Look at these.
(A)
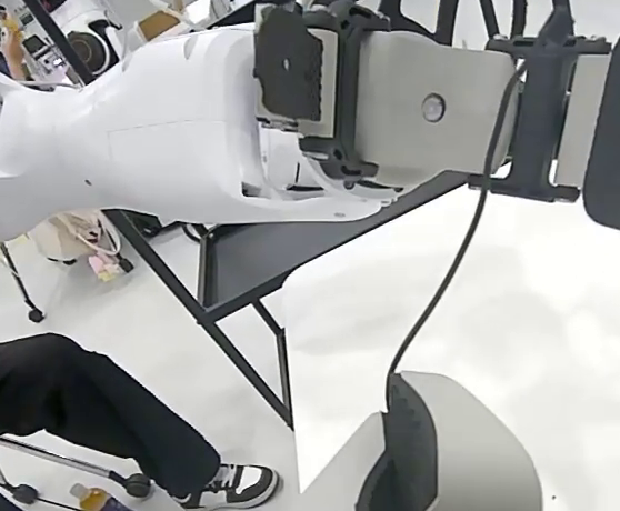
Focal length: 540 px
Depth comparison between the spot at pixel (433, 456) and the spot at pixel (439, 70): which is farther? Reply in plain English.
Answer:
In terms of distance to the camera, between the spot at pixel (433, 456) and the spot at pixel (439, 70) the larger belongs to the spot at pixel (439, 70).
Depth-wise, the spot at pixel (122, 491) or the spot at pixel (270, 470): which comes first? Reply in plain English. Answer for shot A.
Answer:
Of the spot at pixel (122, 491) and the spot at pixel (270, 470), the shallower in depth is the spot at pixel (270, 470).
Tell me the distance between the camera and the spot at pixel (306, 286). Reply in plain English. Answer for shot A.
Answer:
Judging by eye, the spot at pixel (306, 286) is 21.8 inches from the camera.
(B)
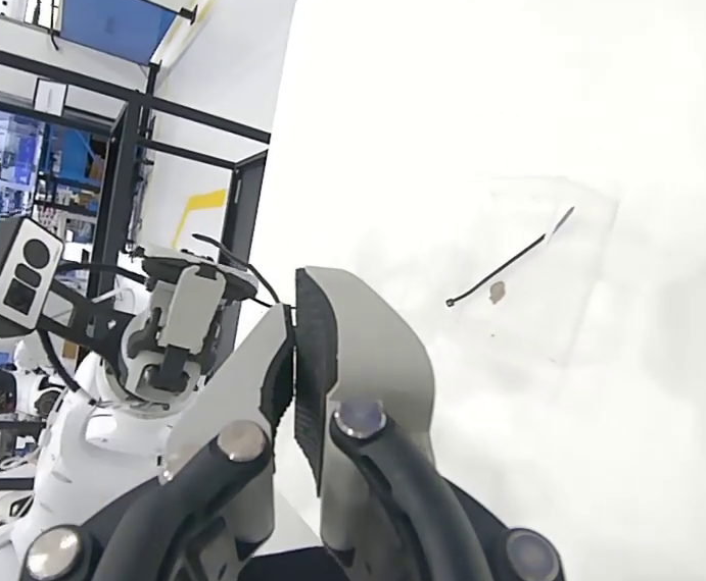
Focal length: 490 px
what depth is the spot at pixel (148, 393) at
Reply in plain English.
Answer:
Measured from the camera, the spot at pixel (148, 393) is 11.2 inches away.
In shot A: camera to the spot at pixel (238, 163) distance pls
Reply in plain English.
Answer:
The depth of the spot at pixel (238, 163) is 13.4 inches.
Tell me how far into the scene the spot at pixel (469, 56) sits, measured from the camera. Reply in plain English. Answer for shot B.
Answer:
The camera is separated from the spot at pixel (469, 56) by 14.5 inches.
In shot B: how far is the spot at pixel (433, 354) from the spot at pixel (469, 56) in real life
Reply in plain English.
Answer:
The straight-line distance between the spot at pixel (469, 56) and the spot at pixel (433, 354) is 8.8 inches.
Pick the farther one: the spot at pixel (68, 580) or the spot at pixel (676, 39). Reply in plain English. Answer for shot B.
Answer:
Of the two, the spot at pixel (68, 580) and the spot at pixel (676, 39), the farther is the spot at pixel (676, 39).
